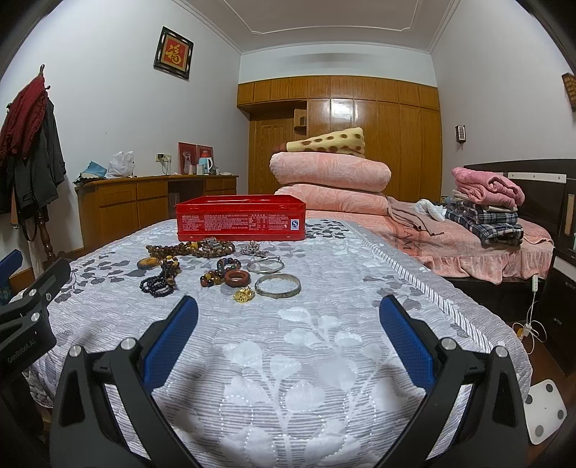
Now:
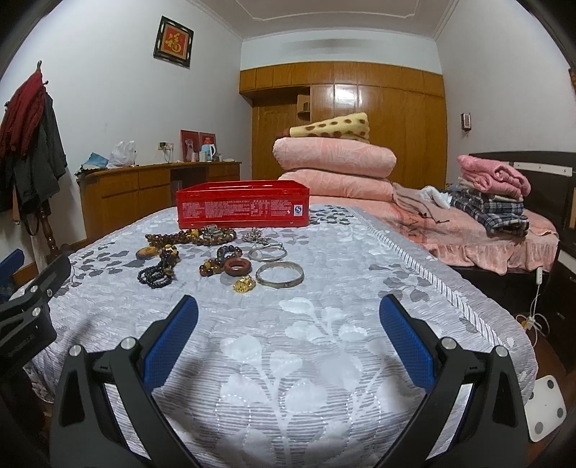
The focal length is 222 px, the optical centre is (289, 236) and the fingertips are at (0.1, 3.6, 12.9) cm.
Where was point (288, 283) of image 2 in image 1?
[286, 293]
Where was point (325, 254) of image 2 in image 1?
[321, 266]
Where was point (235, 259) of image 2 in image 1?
[235, 271]
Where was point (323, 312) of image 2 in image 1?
[320, 320]
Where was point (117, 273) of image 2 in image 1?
[119, 282]
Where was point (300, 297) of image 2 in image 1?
[298, 307]
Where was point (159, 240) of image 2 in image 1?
[160, 251]
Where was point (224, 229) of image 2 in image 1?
[223, 242]
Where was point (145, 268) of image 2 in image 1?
[147, 278]
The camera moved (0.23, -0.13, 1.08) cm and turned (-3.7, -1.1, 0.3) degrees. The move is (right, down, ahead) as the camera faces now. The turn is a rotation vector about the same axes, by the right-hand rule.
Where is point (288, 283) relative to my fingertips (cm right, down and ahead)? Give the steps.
In image 1: (286, 293)
Lens distortion: small
Without the rotation = (286, 293) rotated by (3.7, 1.1, -0.3) degrees = (291, 278)
Shift in y = 278 - 283 = -5 px, too small to triangulate
Depth ≈ 20.1 cm
Right of the camera = (x - centre x) × depth / focal length = (288 - 289) × 20.1 / 222 = -0.1 cm
Down from the camera = (y - centre y) × depth / focal length = (283 - 236) × 20.1 / 222 = 4.3 cm
Offset = (right, down, depth) - fingertips = (-0.1, 4.3, 20.1) - (0.1, 3.6, 12.9) = (-0.2, 0.7, 7.2) cm
Would closing now pinch that exact spot? no
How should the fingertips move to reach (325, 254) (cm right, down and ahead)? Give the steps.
In image 1: (321, 266)
Lens distortion: small
Without the rotation = (321, 266) rotated by (3.7, 1.1, -0.3) degrees = (325, 251)
Shift in y = 251 - 254 = -3 px, too small to triangulate
Depth ≈ 27.7 cm
Right of the camera = (x - centre x) × depth / focal length = (325 - 289) × 27.7 / 222 = 4.5 cm
Down from the camera = (y - centre y) × depth / focal length = (254 - 236) × 27.7 / 222 = 2.2 cm
Offset = (right, down, depth) - fingertips = (4.5, 2.2, 27.7) - (0.1, 3.6, 12.9) = (4.4, -1.4, 14.8) cm
Would closing now pinch that exact spot? no
